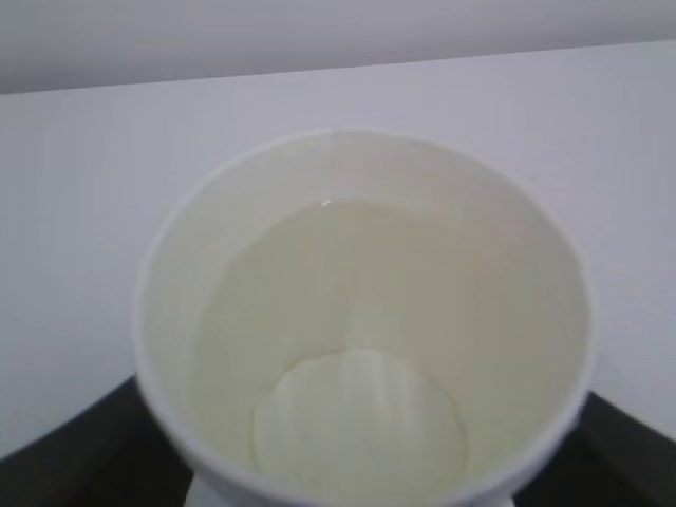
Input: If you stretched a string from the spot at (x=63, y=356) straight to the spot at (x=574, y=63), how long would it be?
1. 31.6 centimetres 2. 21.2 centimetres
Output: 1
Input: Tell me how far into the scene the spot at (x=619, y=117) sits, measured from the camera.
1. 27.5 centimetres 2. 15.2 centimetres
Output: 1
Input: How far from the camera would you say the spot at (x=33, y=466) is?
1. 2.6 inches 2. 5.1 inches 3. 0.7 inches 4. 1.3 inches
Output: 1
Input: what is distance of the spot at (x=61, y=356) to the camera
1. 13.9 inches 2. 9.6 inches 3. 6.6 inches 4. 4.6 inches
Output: 3
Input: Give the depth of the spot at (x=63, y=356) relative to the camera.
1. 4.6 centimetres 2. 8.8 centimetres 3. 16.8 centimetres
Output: 3
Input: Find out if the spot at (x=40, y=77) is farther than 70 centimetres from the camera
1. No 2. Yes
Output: 1
